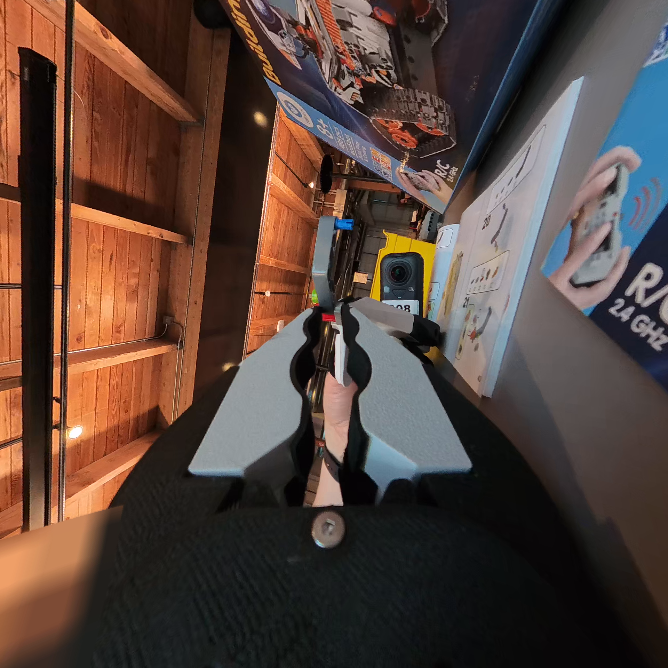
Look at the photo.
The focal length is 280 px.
> Not the pixel distance, the real one: how far is the open instruction booklet at column 506, row 253 from the dark toy box at column 379, row 72?
roughly 0.136 meters
> Is the open instruction booklet at column 506, row 253 further away from the camera than the dark toy box at column 379, row 72?
no
> What depth does the camera see the surface at column 10, row 13 at?
roughly 1.794 meters
> Can you see whether the blue pin at column 343, row 223 or the surface at column 11, row 462 is farther from the camera?
the surface at column 11, row 462
> Estimate how far the blue pin at column 343, row 223 lies from the surface at column 10, row 13 in the physical scene.
roughly 3.325 meters
